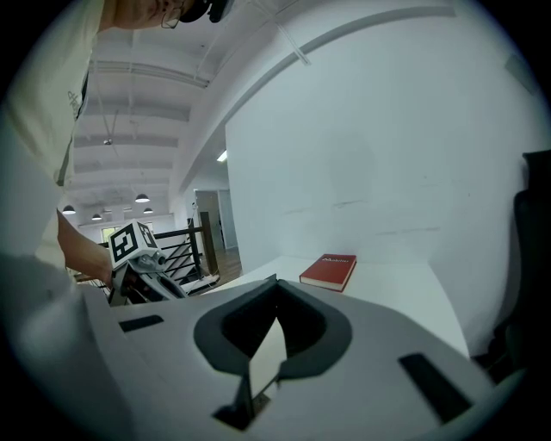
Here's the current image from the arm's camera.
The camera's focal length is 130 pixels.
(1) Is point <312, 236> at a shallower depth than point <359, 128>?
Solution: no
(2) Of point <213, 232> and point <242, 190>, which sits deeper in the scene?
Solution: point <213, 232>
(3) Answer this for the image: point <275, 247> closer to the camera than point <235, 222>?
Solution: yes
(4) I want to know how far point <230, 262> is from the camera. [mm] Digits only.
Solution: 3110
